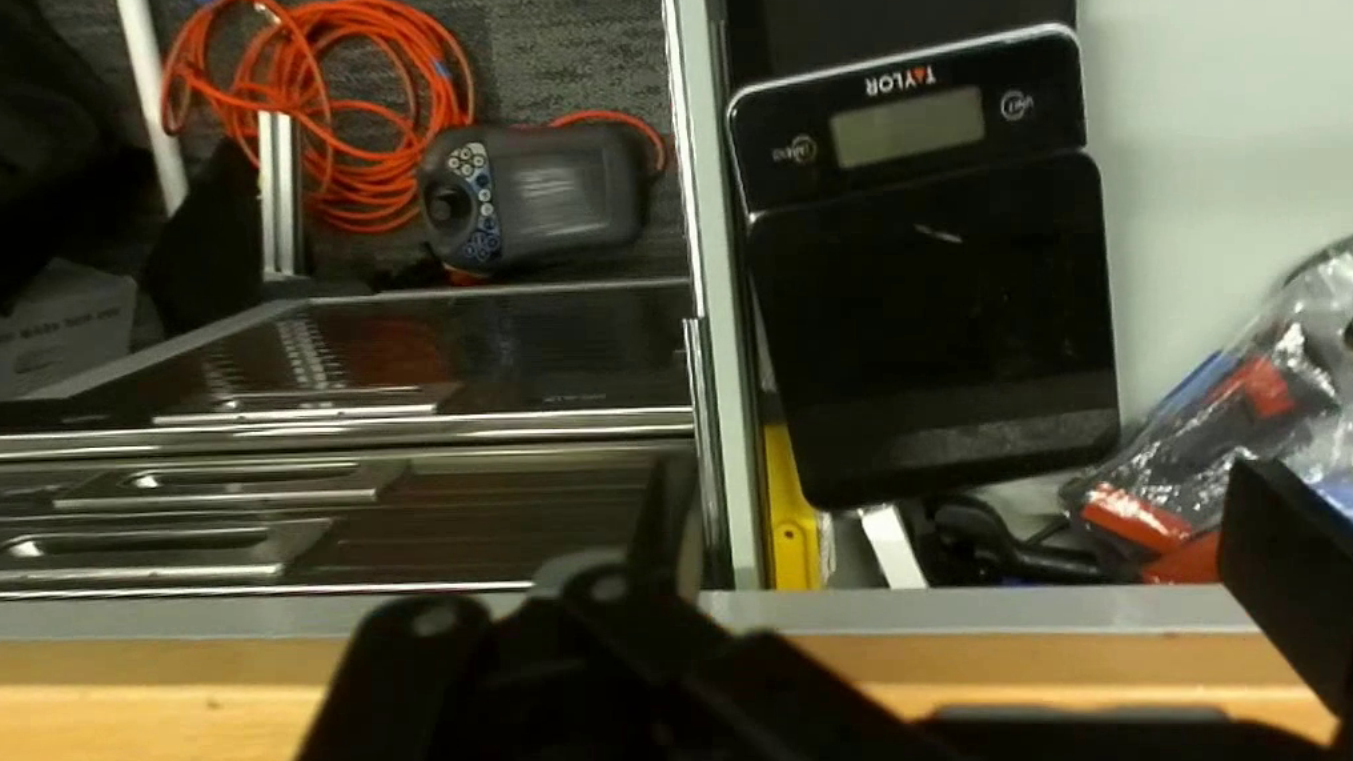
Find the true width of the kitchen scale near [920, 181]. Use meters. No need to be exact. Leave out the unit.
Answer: 0.15
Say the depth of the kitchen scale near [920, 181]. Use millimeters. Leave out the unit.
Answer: 408
